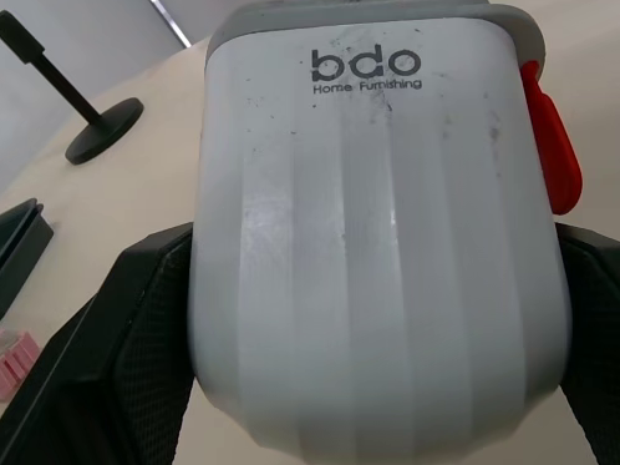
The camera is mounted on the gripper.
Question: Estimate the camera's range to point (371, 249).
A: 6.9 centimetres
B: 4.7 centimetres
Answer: A

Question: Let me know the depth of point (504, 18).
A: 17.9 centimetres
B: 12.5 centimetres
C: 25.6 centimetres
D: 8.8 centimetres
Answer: D

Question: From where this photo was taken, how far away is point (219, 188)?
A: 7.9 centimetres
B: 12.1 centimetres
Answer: A

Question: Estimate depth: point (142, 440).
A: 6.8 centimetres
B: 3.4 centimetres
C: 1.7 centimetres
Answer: A

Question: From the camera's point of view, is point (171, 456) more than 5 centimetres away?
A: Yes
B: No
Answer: A

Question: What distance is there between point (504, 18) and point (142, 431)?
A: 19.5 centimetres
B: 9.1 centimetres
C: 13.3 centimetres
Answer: B

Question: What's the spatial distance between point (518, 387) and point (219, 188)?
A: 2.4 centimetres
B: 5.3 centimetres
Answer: B

